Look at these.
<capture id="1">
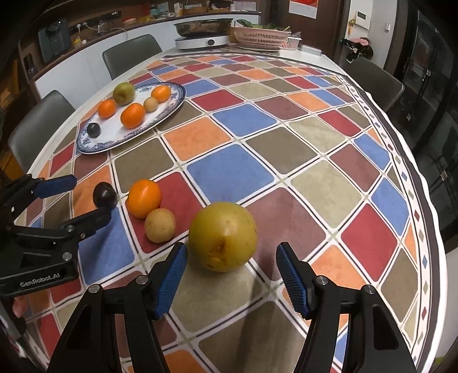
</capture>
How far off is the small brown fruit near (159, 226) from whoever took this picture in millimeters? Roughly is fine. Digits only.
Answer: 123
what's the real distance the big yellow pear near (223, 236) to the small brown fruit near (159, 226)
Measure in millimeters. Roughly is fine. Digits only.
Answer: 56
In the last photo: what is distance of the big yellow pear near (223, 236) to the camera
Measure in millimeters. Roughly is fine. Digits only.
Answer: 95
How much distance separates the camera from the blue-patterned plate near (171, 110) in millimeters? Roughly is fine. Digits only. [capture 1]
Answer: 219
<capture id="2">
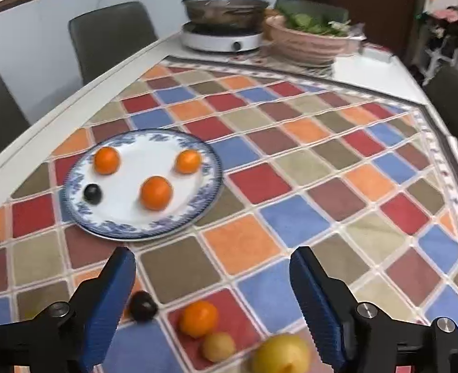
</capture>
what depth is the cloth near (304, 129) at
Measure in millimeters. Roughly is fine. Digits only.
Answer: 494
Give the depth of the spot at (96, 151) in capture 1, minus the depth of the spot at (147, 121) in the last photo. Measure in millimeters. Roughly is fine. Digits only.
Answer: -313
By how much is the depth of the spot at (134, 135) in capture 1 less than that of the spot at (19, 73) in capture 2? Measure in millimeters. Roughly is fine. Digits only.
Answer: 631
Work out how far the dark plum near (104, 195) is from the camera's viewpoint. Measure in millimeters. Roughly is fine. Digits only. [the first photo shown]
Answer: 139
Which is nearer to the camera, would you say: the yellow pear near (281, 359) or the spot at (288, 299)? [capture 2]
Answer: yellow pear near (281, 359)
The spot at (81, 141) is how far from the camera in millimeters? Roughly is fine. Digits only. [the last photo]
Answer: 447
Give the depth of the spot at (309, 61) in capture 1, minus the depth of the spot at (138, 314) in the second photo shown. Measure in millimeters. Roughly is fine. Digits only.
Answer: 258
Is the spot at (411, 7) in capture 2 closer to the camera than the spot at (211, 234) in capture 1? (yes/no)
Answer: No
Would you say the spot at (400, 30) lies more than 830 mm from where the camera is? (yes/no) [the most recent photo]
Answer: Yes
